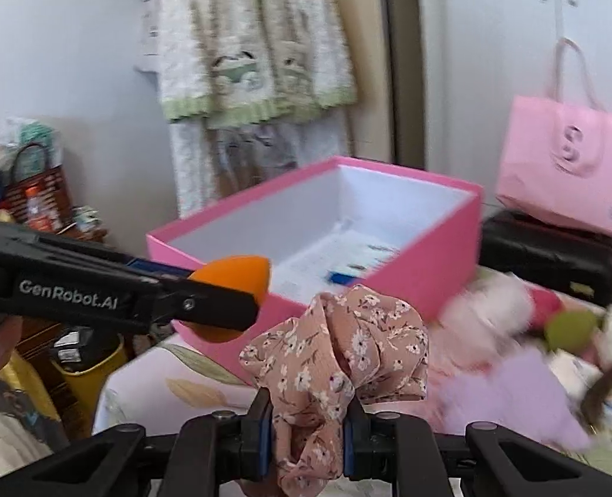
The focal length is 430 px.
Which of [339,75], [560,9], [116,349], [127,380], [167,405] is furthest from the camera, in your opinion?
[339,75]

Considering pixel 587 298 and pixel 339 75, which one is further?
pixel 339 75

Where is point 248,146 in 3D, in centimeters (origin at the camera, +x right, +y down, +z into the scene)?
(-22.6, -40.4, 169.1)

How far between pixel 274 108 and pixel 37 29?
35.39 inches

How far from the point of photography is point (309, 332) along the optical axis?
0.123 metres

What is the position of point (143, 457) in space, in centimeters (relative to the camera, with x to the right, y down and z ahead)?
(-3.4, 4.2, 7.7)

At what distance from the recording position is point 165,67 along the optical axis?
3.154ft

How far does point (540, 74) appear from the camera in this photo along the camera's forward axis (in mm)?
869

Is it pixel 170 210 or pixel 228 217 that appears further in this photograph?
pixel 170 210

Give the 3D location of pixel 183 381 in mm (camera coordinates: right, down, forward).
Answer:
(-109, 116, 364)

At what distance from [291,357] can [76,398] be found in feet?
4.031

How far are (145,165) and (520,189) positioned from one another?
4.288 feet

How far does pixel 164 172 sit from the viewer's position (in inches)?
65.14

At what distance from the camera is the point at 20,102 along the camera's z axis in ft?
3.865

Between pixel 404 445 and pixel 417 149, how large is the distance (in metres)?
1.401

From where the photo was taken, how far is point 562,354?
0.326 meters

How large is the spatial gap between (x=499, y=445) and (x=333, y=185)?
506 mm

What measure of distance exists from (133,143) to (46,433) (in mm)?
1095

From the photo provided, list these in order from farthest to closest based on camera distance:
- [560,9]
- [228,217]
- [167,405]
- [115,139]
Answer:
1. [115,139]
2. [560,9]
3. [228,217]
4. [167,405]

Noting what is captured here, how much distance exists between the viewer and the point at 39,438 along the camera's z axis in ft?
2.437

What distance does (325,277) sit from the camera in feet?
1.639

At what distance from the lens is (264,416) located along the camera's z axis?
0.336 ft

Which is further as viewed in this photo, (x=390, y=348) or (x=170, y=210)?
(x=170, y=210)
